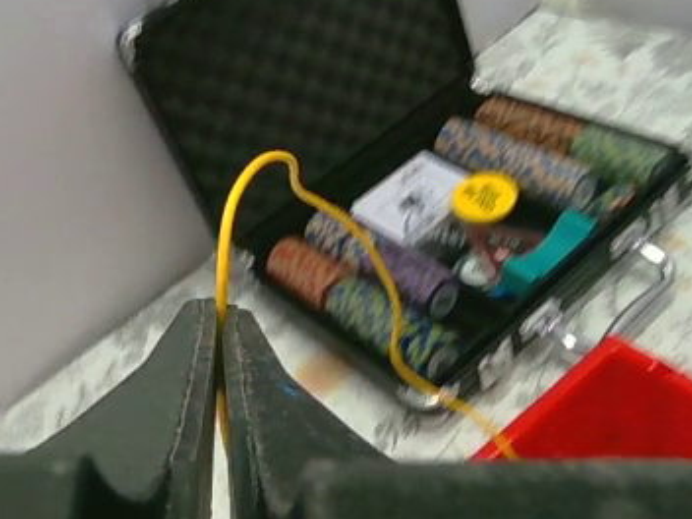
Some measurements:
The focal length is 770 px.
Input: Depth reading at point (282,331), in inches? Just the number.
Output: 24.0
Input: Depth reading at point (447,413), in inches? Just the number.
Output: 20.5
Input: Depth reading at point (138,166), in inches? Just the number.
Output: 24.0
Input: Depth reading at point (443,382), in inches? Just the number.
Output: 19.9
Input: Depth reading at point (321,415), in inches? Just the number.
Output: 3.6
